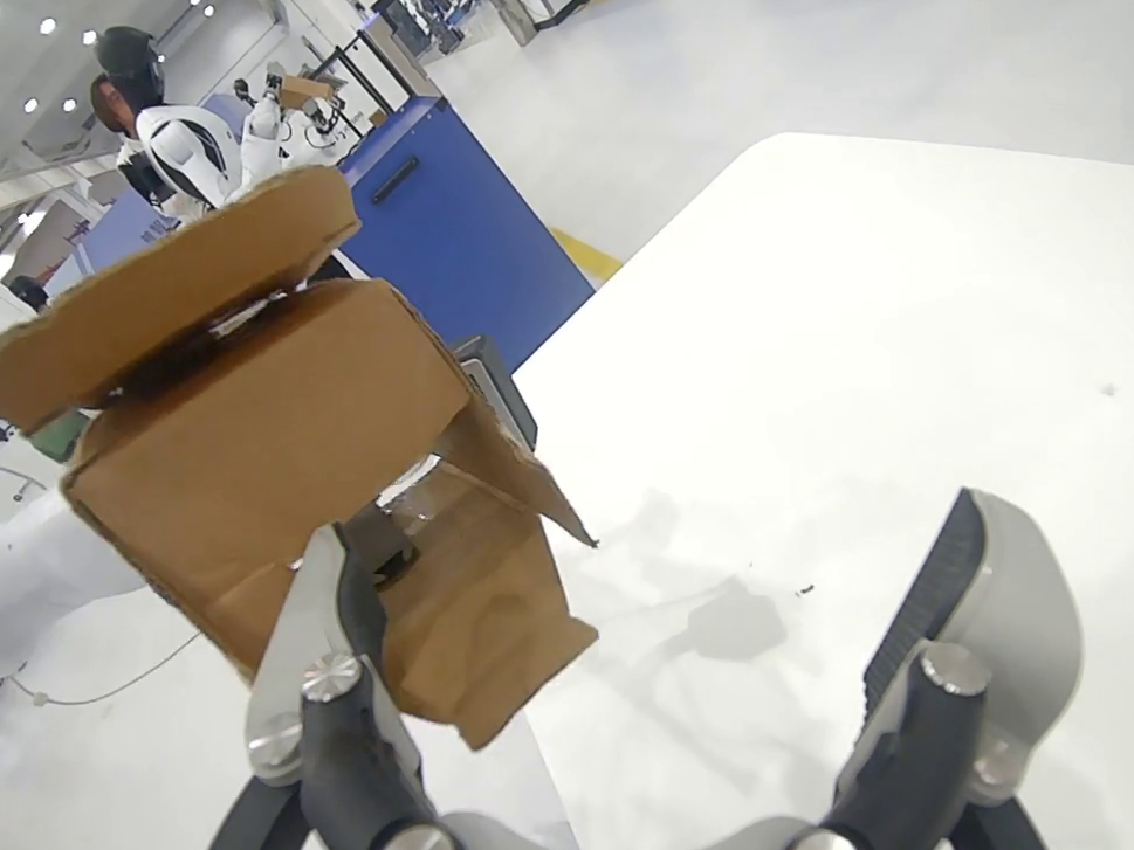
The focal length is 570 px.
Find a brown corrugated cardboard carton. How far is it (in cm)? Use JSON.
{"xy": [236, 442], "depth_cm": 12.6}
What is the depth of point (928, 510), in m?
0.340
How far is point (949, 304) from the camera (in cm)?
41.1
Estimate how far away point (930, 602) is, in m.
0.087
